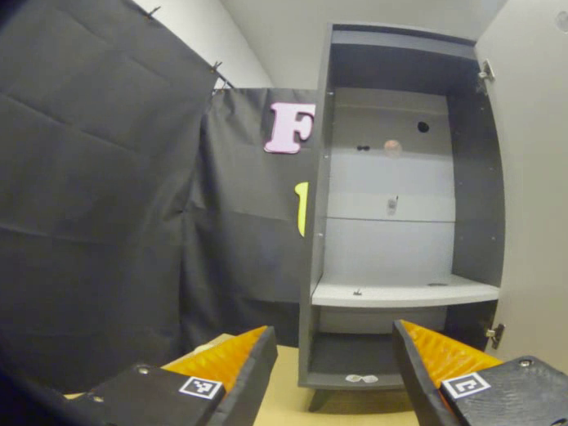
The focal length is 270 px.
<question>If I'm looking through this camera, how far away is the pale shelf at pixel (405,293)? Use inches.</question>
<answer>16.3 inches</answer>
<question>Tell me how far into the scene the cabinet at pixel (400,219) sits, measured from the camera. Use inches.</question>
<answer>25.2 inches</answer>
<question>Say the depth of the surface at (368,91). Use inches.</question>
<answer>26.7 inches</answer>
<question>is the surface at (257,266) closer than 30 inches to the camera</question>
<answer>No</answer>
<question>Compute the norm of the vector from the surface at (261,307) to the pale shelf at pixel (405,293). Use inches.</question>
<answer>27.3 inches</answer>
